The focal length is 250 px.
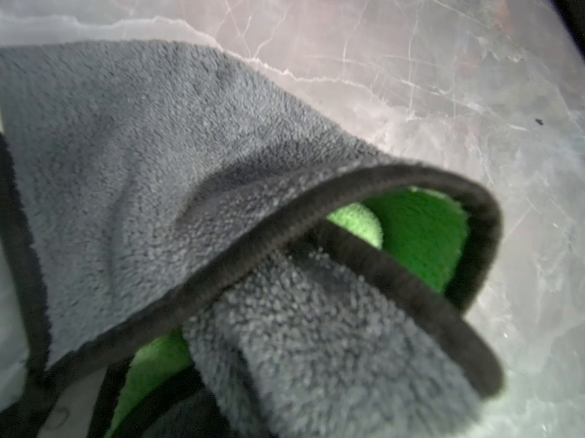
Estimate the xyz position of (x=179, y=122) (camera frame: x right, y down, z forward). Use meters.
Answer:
(-0.043, -0.034, 0.087)

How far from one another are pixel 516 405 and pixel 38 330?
219 mm

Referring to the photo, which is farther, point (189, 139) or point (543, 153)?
point (543, 153)

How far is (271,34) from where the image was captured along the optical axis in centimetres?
13.9

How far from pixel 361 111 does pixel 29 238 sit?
16.5cm

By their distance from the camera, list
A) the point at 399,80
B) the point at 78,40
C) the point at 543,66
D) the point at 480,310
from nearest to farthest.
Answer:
the point at 78,40 → the point at 480,310 → the point at 399,80 → the point at 543,66

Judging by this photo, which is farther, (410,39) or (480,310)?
(410,39)

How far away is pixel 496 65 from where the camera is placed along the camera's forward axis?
0.729ft

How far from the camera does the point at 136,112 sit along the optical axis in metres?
0.09

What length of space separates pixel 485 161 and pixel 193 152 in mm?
195

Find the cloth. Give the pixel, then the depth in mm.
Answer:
(146, 171), 76 mm

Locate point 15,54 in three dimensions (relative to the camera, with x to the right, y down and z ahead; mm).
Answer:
(-106, -59, 80)

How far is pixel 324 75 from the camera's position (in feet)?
0.48

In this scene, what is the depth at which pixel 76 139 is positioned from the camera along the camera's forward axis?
7.9 centimetres

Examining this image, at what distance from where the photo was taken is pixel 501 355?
0.495 feet

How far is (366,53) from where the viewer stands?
6.57 inches

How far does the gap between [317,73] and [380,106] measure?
0.145 ft

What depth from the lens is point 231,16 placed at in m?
0.13
